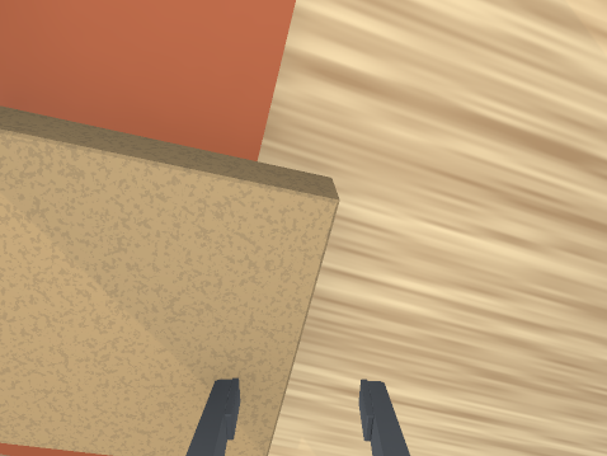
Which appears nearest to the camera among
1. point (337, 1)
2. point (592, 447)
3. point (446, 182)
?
point (337, 1)

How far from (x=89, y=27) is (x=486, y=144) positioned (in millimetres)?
121

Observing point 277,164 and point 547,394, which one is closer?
point 277,164

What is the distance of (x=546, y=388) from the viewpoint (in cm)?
17.5

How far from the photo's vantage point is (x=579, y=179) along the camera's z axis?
0.138 m

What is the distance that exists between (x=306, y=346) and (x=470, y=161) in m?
0.090

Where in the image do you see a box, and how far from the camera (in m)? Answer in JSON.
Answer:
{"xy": [139, 287], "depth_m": 0.119}

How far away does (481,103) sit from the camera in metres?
0.126

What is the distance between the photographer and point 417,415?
0.178m

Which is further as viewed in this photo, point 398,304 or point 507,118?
point 398,304

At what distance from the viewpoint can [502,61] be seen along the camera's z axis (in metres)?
0.122

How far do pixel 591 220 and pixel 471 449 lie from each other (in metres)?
0.116

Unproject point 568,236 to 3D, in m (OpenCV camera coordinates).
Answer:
(0.094, 0.003, 0.146)

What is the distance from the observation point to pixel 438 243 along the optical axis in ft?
0.476

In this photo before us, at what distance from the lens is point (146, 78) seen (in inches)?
4.65

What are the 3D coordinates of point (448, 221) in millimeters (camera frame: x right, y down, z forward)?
(50, -2, 142)

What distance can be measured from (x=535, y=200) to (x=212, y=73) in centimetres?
11.2

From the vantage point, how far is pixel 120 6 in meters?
0.111
